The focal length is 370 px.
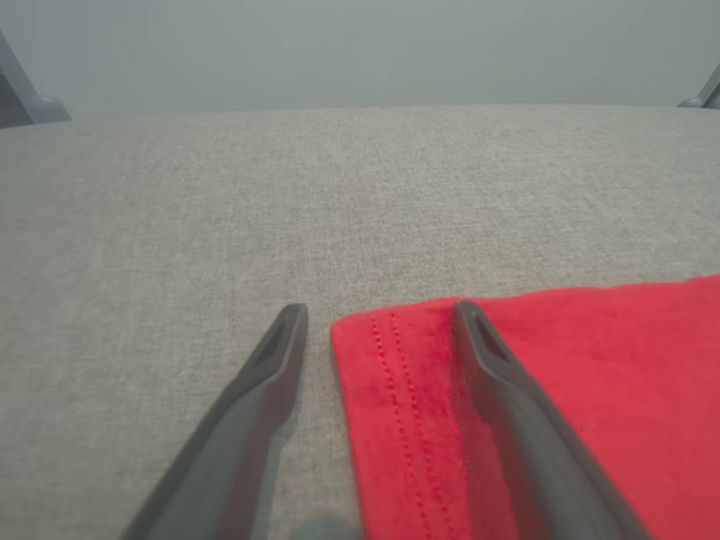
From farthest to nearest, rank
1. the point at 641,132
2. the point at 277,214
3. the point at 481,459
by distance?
the point at 641,132, the point at 277,214, the point at 481,459

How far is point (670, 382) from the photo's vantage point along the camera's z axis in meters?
0.10

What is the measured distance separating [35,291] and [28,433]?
0.05 meters

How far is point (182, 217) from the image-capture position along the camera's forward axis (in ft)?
0.50

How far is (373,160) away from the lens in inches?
7.14

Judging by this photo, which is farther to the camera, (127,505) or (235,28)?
(235,28)

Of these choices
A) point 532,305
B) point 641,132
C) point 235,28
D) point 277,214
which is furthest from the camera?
point 235,28

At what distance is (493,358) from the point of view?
0.264 ft

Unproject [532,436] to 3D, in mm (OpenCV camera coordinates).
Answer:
(30, 29, 64)

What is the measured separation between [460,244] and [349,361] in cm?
6.6

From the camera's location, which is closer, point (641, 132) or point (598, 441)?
point (598, 441)

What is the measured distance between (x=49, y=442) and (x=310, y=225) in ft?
0.33

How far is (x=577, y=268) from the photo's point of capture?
0.13 meters

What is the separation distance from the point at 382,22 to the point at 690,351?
0.45 metres

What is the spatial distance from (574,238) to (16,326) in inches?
7.73

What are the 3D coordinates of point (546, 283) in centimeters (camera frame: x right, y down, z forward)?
(6.6, 0.5, 12.9)

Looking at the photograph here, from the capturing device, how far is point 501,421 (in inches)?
2.80

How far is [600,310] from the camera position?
0.11 metres

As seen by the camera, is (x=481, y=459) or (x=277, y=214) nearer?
(x=481, y=459)

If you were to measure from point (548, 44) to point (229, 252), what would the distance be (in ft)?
1.71

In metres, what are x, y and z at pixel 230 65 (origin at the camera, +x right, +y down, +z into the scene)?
(-0.150, -0.237, 0.434)

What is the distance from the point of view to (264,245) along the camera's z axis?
14.1cm

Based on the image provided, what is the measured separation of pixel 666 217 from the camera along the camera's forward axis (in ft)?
0.50
